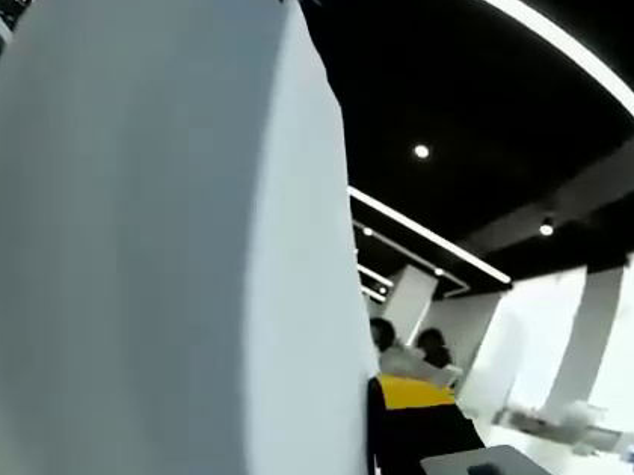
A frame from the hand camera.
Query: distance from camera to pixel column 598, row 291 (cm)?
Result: 241.0
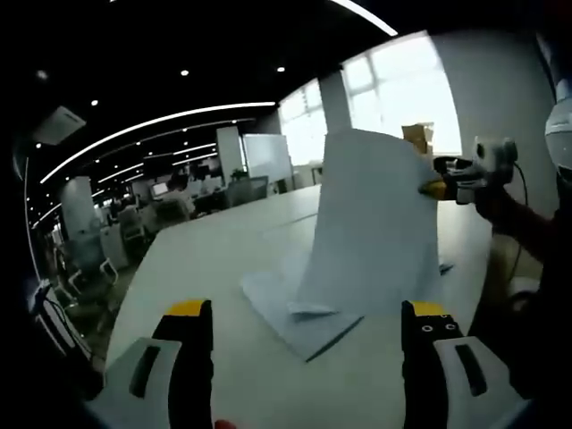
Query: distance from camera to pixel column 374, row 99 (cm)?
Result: 236.7
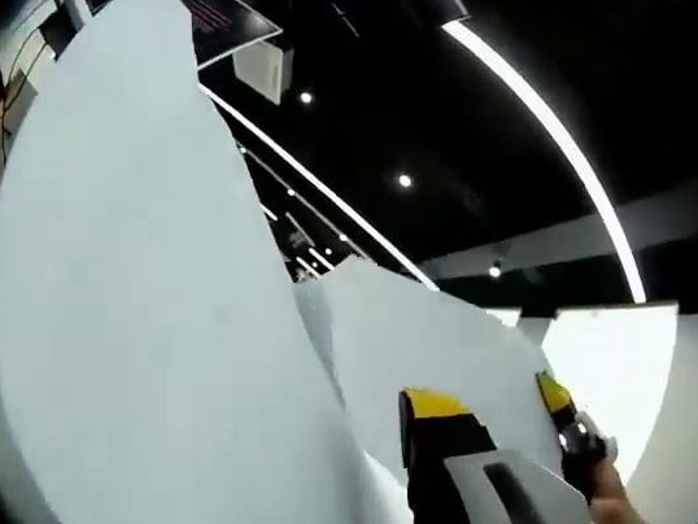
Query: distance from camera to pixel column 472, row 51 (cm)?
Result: 118.2
